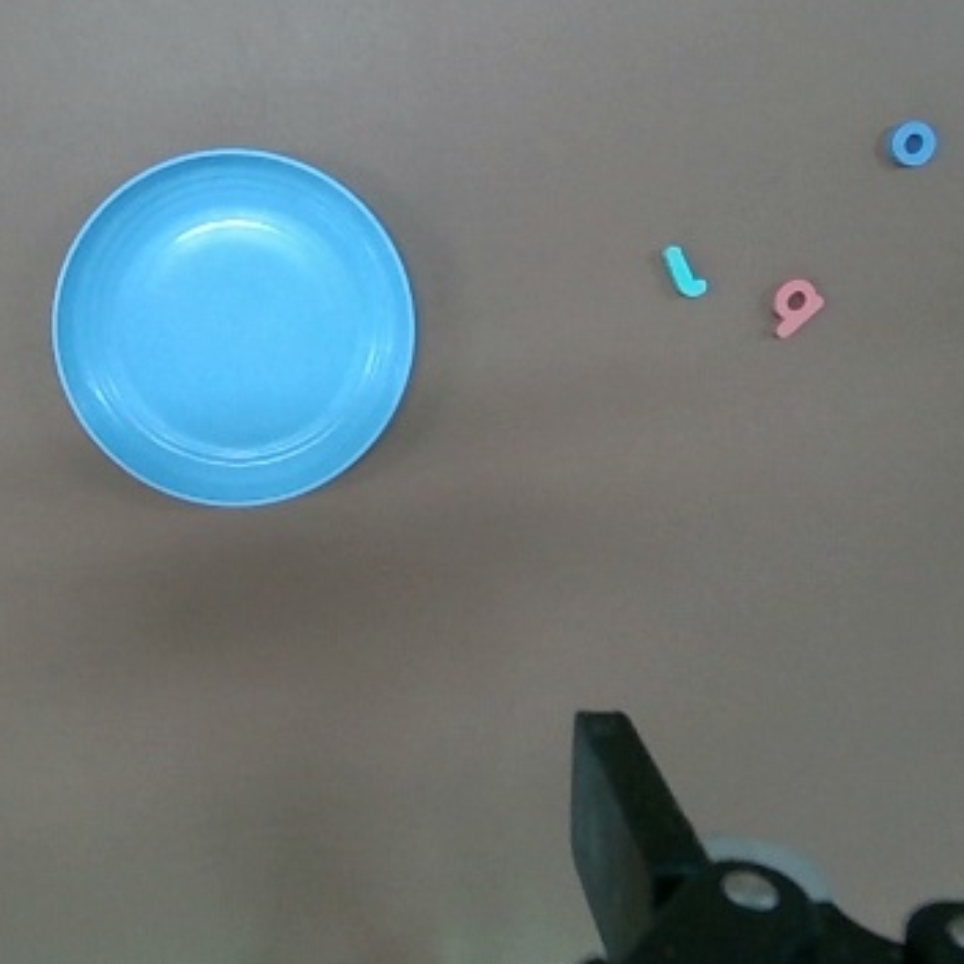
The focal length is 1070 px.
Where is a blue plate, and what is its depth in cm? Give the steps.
Location: (232, 306)
Edges: (53, 326), (413, 326)
Apparent size = 413 - 53 = 360 px
Physical size ≈ 19.6 cm
Distance from the camera = focal length * physical size / apparent size = 1070 * 19.6 / 360 = 58.3 cm
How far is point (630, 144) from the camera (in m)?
0.60
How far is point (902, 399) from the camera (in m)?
0.62
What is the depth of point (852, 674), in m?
0.65
